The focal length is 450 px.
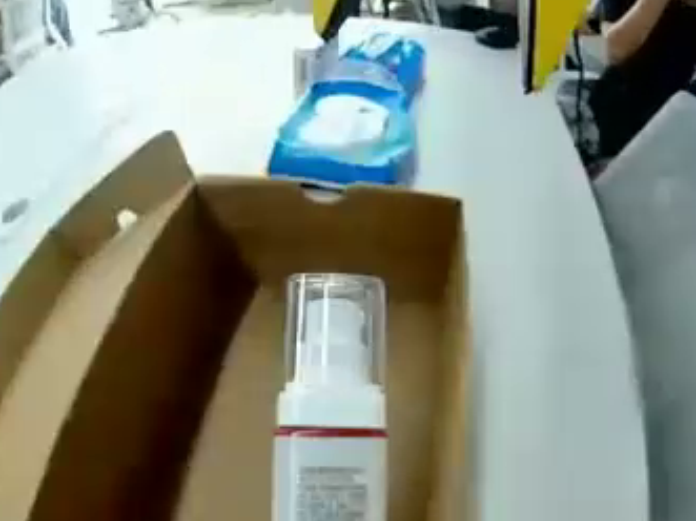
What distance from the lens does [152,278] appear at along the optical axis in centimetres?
21.0

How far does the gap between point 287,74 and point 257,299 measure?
16.44 inches

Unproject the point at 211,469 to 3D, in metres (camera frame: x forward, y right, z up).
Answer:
(0.214, -0.075, -0.112)

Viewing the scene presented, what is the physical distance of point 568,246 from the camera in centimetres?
35.3

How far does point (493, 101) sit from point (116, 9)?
14.966 ft

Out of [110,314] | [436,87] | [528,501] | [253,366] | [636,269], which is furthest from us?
[436,87]

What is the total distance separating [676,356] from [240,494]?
0.315 meters

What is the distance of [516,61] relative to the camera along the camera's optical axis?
2.275 feet

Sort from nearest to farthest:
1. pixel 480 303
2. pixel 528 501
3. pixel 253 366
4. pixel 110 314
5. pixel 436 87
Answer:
1. pixel 110 314
2. pixel 528 501
3. pixel 253 366
4. pixel 480 303
5. pixel 436 87

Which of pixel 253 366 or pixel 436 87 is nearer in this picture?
pixel 253 366

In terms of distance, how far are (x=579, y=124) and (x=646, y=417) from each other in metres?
1.004

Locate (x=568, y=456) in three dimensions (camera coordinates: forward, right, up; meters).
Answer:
(0.224, 0.136, -0.112)

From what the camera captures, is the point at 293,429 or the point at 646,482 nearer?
the point at 293,429

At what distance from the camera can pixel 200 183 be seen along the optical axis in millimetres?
248

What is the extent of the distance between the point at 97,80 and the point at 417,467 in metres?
0.785

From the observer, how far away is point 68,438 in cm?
14.5

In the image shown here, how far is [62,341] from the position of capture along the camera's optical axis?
0.675 ft

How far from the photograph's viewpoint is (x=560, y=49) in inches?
4.57

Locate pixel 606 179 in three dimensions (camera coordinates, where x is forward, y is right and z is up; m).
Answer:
(0.418, 0.277, 0.099)

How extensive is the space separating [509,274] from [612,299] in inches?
3.65

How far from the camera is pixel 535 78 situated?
122 millimetres

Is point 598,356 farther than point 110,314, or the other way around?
point 598,356

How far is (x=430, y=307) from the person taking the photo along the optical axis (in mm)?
292
